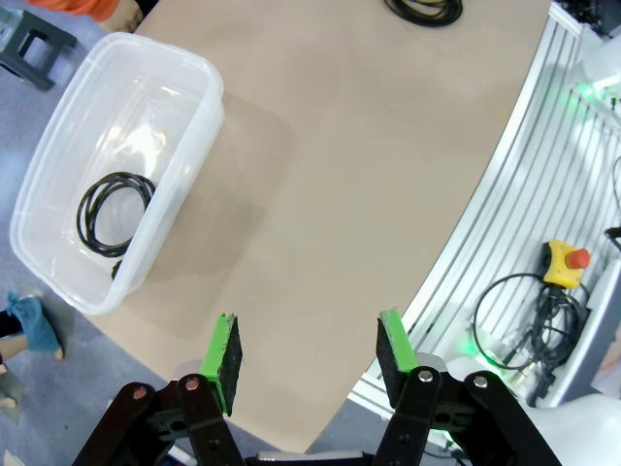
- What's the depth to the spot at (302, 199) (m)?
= 0.466
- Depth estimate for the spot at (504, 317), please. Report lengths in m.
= 0.603
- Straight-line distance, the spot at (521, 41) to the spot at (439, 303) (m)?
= 0.495
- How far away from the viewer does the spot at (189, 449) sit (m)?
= 1.305
